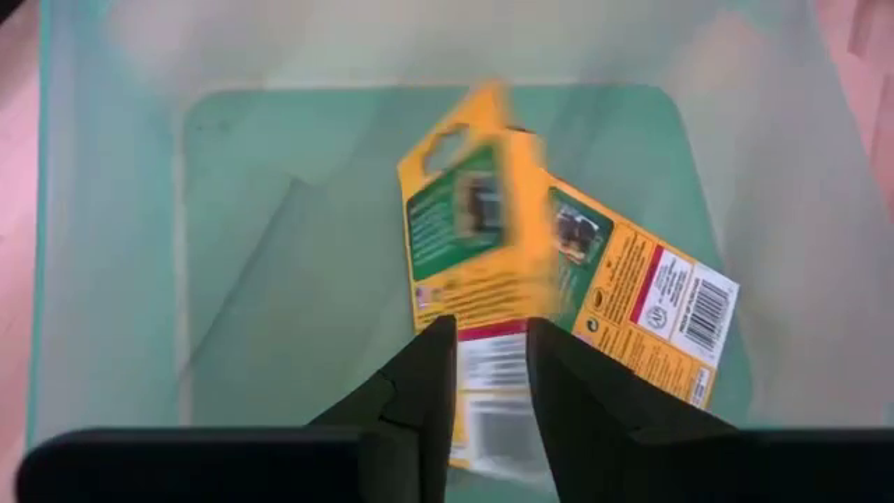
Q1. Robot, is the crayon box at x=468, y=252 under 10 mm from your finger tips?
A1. no

